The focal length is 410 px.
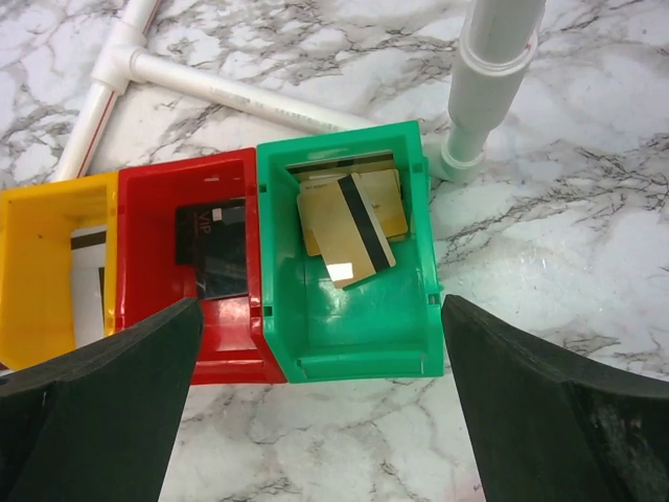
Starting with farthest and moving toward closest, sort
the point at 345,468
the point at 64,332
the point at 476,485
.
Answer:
the point at 64,332
the point at 345,468
the point at 476,485

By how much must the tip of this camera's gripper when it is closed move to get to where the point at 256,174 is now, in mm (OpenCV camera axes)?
(-54, -78, 156)

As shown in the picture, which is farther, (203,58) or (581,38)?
(203,58)

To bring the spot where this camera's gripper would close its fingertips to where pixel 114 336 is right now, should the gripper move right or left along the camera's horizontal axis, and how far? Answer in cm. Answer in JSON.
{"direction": "left", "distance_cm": 5.1}

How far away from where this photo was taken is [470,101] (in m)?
0.208

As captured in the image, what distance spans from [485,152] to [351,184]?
11.7 centimetres

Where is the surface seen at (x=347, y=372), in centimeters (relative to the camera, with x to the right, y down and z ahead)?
(0.8, 9.0, 31.1)

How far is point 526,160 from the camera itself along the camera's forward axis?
0.340 meters

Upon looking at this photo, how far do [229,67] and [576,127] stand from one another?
12.91 inches

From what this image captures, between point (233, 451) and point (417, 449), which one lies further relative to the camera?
point (233, 451)

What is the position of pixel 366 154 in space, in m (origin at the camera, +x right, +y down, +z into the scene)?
(0.022, -0.075, 0.310)

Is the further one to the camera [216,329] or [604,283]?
[216,329]

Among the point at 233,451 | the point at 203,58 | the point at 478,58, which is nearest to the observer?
the point at 478,58

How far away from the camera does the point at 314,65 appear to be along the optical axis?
0.394m

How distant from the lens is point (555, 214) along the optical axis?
329 mm

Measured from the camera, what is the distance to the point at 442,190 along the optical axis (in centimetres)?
35.1

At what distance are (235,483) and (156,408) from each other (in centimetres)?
29.5

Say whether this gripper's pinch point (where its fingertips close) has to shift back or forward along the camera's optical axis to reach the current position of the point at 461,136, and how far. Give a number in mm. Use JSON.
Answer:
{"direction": "forward", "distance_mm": 107}

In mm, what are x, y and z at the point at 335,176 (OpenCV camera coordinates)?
(-2, -65, 349)

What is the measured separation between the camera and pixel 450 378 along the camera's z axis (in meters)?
0.330

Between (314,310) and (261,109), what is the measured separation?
0.612 ft

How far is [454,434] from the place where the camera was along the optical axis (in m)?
0.323

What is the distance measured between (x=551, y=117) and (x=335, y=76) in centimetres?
19.5

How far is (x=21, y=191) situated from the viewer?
0.349 metres

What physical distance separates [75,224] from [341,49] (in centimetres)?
31.1

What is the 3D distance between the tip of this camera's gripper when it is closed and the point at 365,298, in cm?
20.1

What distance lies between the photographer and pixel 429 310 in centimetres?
26.4
